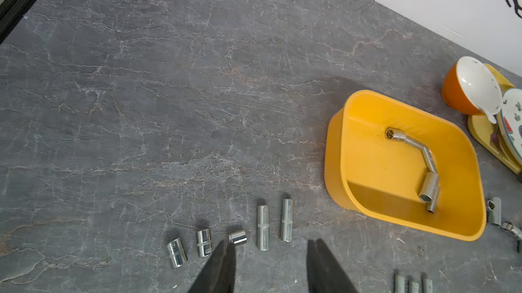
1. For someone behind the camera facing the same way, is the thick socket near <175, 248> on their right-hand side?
no
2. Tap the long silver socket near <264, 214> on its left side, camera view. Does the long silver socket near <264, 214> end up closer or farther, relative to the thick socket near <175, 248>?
farther
